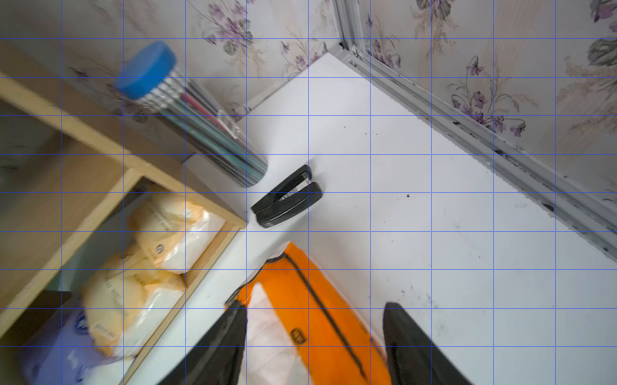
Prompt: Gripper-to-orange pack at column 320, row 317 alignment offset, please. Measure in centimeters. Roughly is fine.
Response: right: 1 centimetre / down: 8 centimetres

